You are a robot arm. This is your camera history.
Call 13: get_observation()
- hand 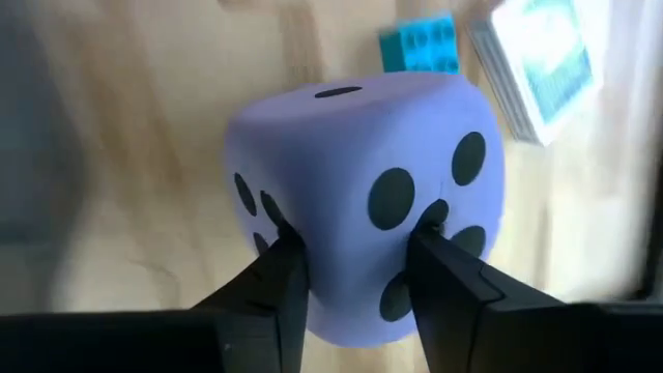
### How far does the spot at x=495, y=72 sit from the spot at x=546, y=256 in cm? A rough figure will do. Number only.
16

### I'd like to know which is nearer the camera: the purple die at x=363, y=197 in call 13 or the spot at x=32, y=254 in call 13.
purple die at x=363, y=197 in call 13

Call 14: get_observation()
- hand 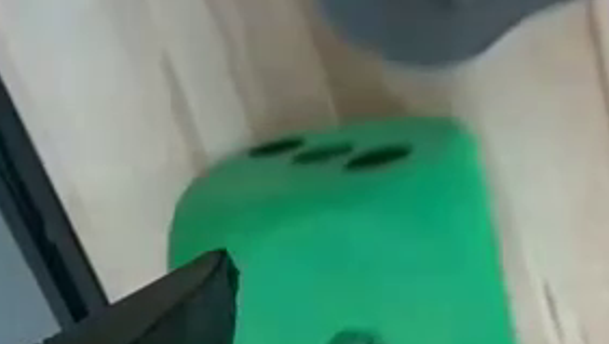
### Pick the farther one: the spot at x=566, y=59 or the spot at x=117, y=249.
spot at x=117, y=249

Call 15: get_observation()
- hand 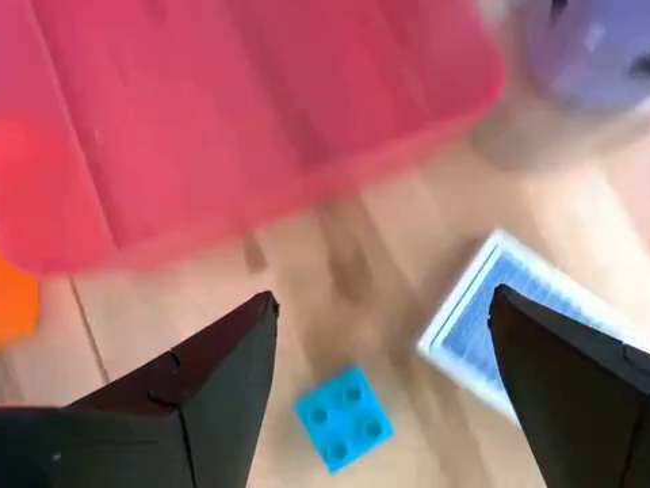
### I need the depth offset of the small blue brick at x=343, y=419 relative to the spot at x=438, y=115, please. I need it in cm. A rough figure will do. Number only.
-3

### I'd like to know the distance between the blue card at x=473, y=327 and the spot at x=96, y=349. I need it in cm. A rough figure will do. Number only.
17

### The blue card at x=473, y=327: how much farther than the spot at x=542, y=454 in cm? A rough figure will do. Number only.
10

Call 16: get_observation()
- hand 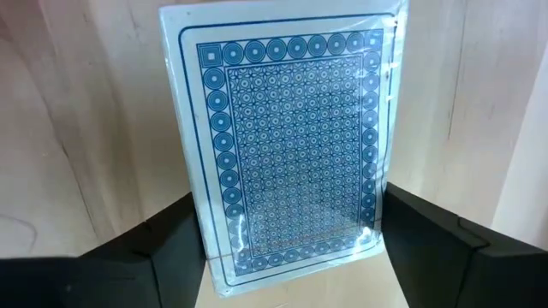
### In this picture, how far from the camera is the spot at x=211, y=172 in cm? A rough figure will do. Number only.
8

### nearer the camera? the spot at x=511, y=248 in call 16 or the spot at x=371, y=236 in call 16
spot at x=511, y=248 in call 16

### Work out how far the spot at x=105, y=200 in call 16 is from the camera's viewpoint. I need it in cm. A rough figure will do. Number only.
10

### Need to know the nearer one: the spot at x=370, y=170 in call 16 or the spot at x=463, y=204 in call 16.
spot at x=370, y=170 in call 16

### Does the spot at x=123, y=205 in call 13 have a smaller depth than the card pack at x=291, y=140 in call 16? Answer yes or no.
no

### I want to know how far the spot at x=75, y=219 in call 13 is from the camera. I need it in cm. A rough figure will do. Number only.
14

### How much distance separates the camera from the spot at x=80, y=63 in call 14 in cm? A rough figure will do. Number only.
23

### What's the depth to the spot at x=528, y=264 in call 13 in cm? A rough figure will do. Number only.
26

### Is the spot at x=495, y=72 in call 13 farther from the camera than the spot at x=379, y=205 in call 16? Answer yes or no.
yes

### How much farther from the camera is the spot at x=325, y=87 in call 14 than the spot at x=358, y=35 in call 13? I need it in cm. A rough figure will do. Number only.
5

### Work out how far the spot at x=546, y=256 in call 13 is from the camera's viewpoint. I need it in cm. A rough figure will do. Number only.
27

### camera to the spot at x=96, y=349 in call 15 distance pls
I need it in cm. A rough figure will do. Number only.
21

